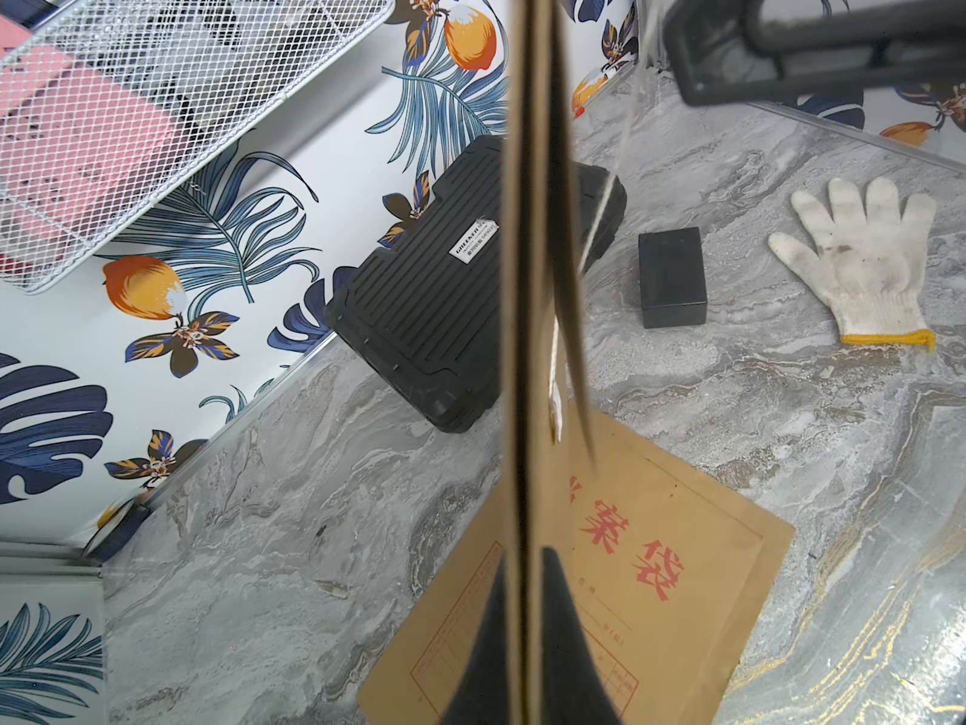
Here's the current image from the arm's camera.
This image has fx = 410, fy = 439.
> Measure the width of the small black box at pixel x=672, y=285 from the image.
0.069 m
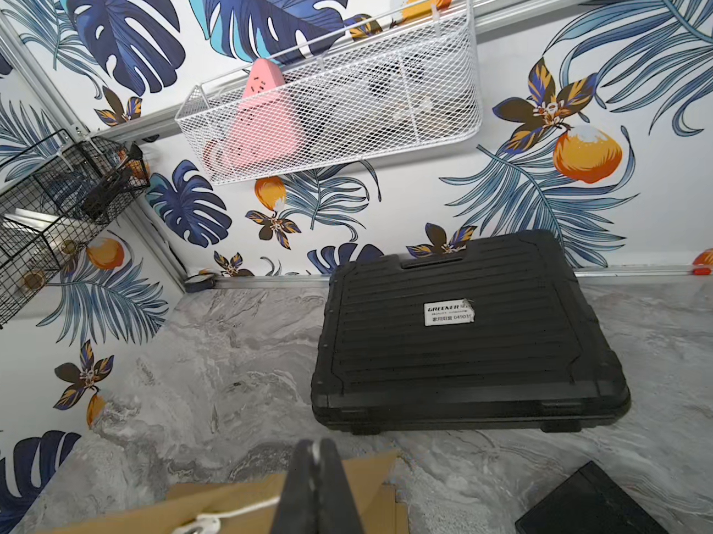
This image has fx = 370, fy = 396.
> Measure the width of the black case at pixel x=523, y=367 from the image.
0.366 m
